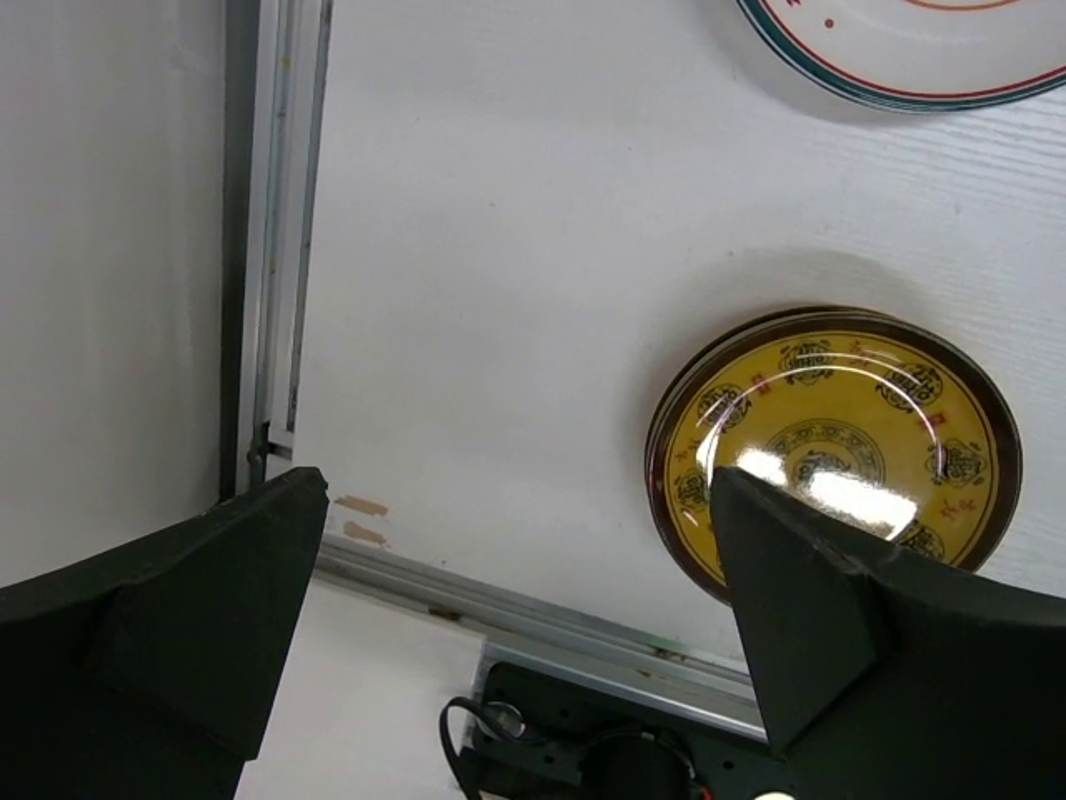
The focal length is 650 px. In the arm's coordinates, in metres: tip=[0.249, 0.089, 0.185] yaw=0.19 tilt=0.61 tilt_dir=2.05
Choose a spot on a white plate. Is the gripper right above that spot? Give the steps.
White plate: at (916, 50)
Spot straight below the gripper: (597, 335)
Gap right in the picture ≈ 0.120 m
Gap up in the picture ≈ 0.113 m
Picture right, in the arm's axes = (cos(yaw), sin(yaw)) = (cos(0.19), sin(0.19)) = (0.982, 0.189)
Picture up, in the arm's axes = (-sin(yaw), cos(yaw)) = (-0.189, 0.982)
Move = gap right × picture right + gap up × picture up = 0.120 × (0.982, 0.189) + 0.113 × (-0.189, 0.982) = (0.096, 0.134) m
Goal = tip + move = (0.249, 0.089) + (0.096, 0.134) = (0.345, 0.223) m
Length of the move = √(0.096² + 0.134²) = 0.165 m
Lined up (within 0.02 m)? 0.165 ≥ 0.02, so no
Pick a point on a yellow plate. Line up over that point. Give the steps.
Yellow plate: at (850, 407)
Spot straight below the gripper: (597, 335)
Gap right in the picture ≈ 0.112 m
Gap up in the picture ≈ -0.026 m
Picture right, in the arm's axes = (cos(yaw), sin(yaw)) = (cos(0.19), sin(0.19)) = (0.982, 0.189)
Picture up, in the arm's axes = (-sin(yaw), cos(yaw)) = (-0.189, 0.982)
Move = gap right × picture right + gap up × picture up = 0.112 × (0.982, 0.189) + (-0.026) × (-0.189, 0.982) = (0.115, -0.004) m
Goal = tip + move = (0.249, 0.089) + (0.115, -0.004) = (0.364, 0.085) m
Length of the move = √(0.115² + (-0.004)²) = 0.115 m
Already lined up (within 0.02 m)? 0.115 ≥ 0.02, so no
